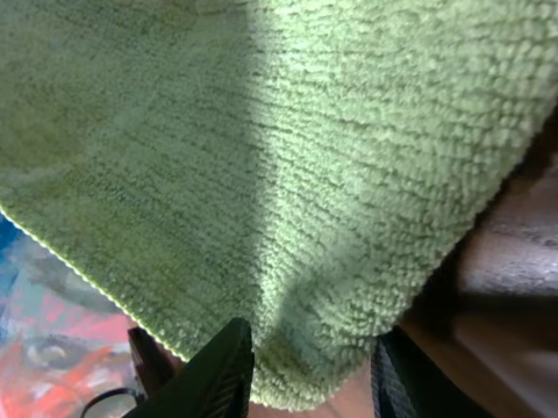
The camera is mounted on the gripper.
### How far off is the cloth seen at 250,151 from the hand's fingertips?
It measures 0.053 m.

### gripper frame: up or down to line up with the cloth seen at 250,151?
It's up.

